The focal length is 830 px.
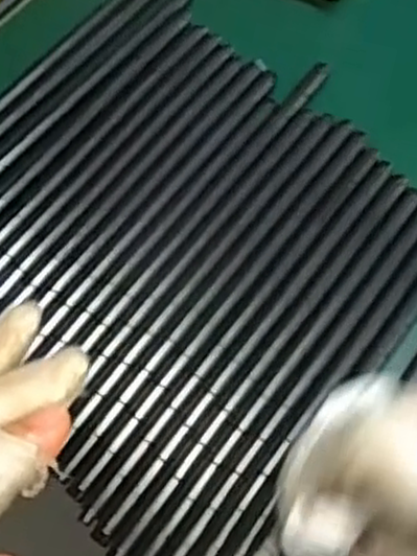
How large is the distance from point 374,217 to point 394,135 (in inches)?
1.61

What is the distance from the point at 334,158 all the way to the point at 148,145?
7.5 centimetres

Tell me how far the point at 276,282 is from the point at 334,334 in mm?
29

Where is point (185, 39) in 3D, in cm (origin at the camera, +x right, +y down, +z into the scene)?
(-0.9, -10.2, 36.0)

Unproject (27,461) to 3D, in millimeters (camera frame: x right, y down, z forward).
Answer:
(-43, 45, 203)

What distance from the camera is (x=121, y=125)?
1.128ft

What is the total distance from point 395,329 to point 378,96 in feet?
0.344

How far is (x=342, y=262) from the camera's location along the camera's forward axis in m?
0.302

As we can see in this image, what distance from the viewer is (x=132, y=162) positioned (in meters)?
0.335

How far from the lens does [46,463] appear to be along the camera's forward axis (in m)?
0.205

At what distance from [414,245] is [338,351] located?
5.2cm

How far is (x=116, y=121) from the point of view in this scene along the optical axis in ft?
1.135

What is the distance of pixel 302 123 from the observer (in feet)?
1.097

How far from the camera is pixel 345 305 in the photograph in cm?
29.4

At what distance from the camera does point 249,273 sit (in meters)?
0.304

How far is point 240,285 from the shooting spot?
0.989ft

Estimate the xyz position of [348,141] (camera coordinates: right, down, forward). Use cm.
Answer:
(5.6, -5.4, 32.8)
